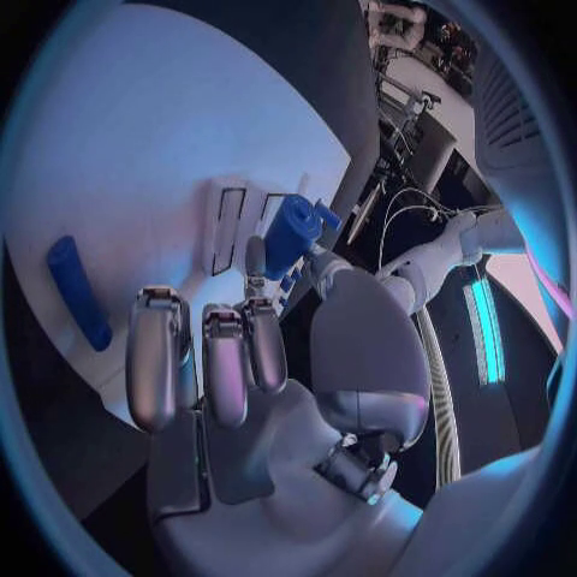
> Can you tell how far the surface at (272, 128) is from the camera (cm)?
9.2
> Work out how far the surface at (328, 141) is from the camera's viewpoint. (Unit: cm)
15.7
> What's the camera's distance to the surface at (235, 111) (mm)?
66
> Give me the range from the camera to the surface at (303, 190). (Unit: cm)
17.6
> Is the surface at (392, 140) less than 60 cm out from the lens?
no
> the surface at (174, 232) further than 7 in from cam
no
